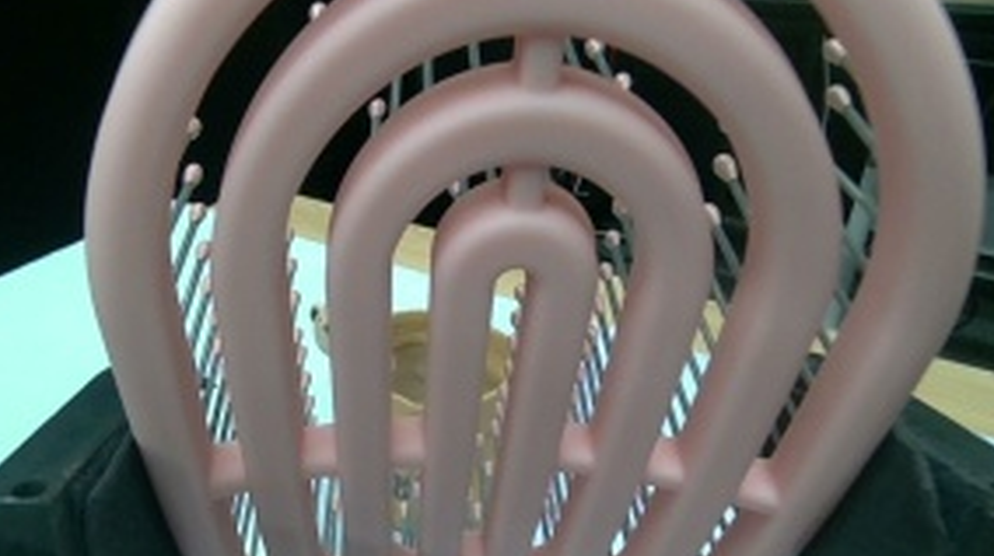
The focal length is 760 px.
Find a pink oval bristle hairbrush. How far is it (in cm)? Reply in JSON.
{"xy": [278, 484], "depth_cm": 8.0}
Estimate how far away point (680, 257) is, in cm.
6.6
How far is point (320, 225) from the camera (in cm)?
62.9
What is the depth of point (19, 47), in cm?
120.9
